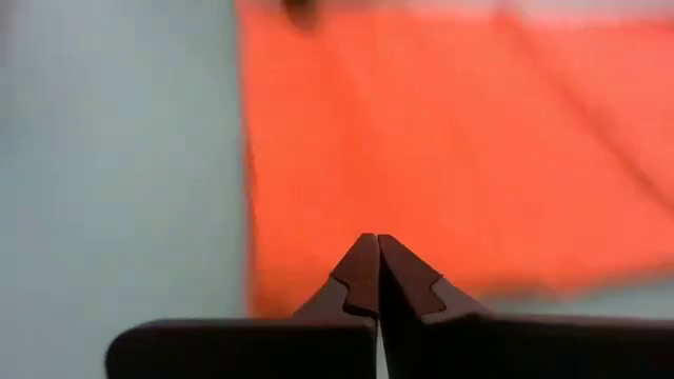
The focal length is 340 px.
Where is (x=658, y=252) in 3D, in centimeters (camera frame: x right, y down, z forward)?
(16.1, 3.1, 17.4)

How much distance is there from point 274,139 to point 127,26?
0.129m

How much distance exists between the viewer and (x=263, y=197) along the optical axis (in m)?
0.161

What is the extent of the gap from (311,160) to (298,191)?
0.021m

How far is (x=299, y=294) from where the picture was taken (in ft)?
0.458

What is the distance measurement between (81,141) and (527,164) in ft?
0.766

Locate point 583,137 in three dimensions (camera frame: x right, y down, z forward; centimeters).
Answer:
(15.2, -3.4, 21.4)

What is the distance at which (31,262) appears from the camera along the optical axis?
0.414 feet

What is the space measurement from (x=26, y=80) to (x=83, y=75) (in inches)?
0.95

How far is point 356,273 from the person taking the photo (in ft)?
0.252

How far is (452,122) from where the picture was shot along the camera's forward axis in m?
0.214

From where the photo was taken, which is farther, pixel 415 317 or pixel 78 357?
pixel 78 357

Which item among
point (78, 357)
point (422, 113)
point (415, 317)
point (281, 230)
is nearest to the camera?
point (415, 317)

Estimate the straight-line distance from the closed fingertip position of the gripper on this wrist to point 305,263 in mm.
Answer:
48

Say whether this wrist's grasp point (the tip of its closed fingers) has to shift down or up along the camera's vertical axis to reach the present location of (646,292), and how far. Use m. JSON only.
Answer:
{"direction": "down", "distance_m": 0.030}

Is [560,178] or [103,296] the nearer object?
[103,296]

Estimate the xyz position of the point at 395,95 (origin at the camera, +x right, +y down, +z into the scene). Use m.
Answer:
(0.034, -0.062, 0.221)

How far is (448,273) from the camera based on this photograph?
154 millimetres

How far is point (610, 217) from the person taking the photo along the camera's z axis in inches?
7.08

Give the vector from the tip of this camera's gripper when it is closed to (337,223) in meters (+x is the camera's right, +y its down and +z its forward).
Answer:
(-0.013, -0.003, 0.052)

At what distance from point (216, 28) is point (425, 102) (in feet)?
0.488

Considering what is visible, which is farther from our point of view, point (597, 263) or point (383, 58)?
point (383, 58)

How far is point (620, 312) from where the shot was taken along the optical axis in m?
0.158

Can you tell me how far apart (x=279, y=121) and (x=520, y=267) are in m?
0.143

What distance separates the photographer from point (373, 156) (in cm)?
19.0

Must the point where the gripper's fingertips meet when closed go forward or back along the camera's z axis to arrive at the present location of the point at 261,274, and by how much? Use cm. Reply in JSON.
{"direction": "forward", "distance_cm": 3.2}

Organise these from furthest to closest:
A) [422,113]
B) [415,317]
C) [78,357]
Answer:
[422,113] > [78,357] > [415,317]
